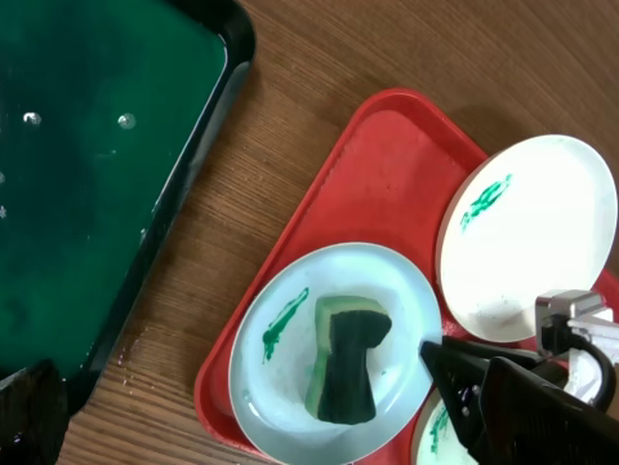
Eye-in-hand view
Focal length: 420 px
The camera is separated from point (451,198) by 37 centimeters.
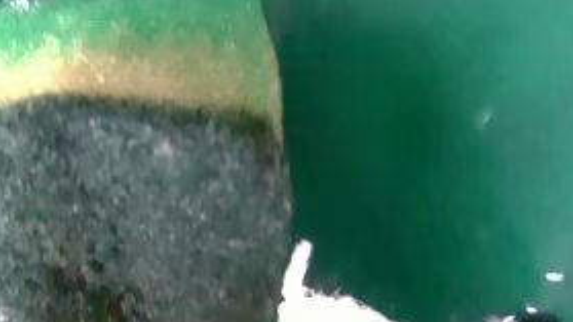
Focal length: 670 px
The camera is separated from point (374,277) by 10 centimeters.
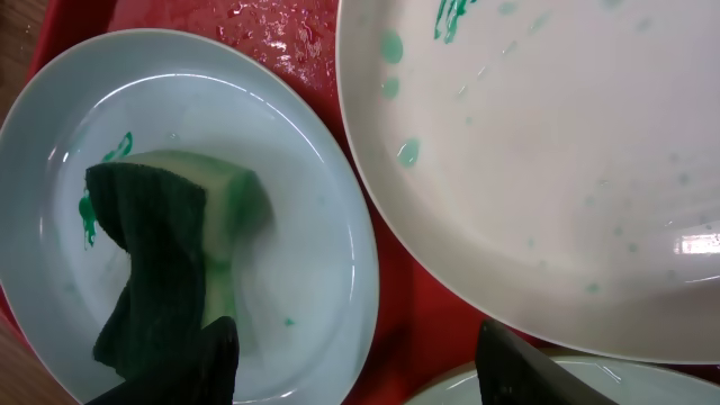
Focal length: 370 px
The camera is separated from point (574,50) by 12 centimeters.
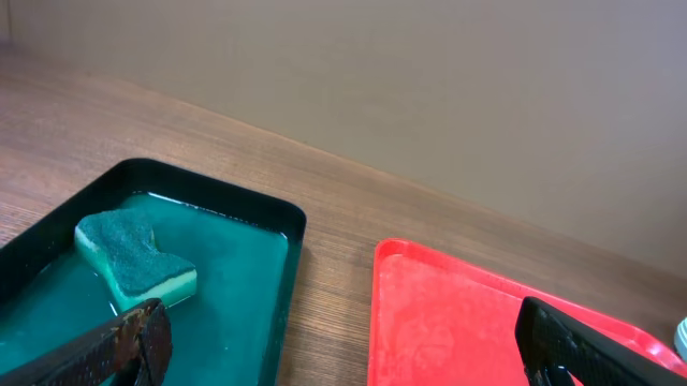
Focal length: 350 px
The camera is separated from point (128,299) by 23 centimeters.
